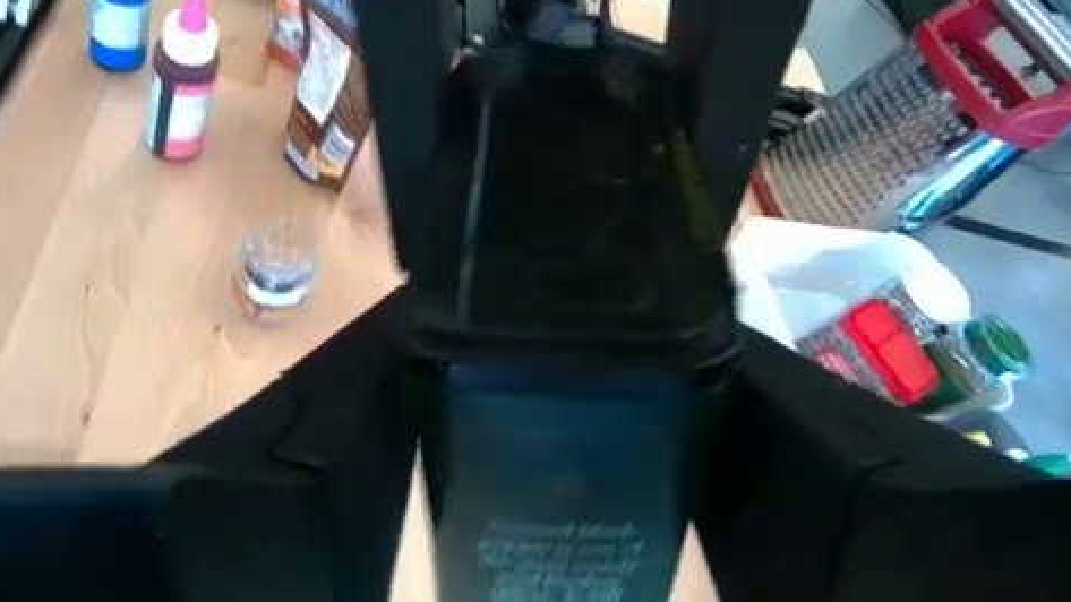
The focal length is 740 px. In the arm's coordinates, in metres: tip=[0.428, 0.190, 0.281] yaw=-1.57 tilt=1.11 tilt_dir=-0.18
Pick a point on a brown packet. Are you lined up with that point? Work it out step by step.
Brown packet: pixel (329, 123)
Spot straight below the gripper: (544, 320)
Error right in the picture: about -0.019 m
Error up in the picture: about 0.270 m
Picture right, in the arm's axes = (cos(yaw), sin(yaw)) = (cos(-1.57), sin(-1.57)) = (0.001, -1.000)
Picture up, in the arm's axes = (-sin(yaw), cos(yaw)) = (1.000, 0.001)
Move = error right * picture right + error up * picture up = -0.019 * (0.001, -1.000) + 0.270 * (1.000, 0.001) = (0.270, 0.019) m
Target = tip + move = (0.428, 0.190) + (0.270, 0.019) = (0.698, 0.209) m
Length of the move = sqrt(0.270^2 + 0.019^2) = 0.271 m
Lined up (within 0.02 m)? 0.271 >= 0.02, so no
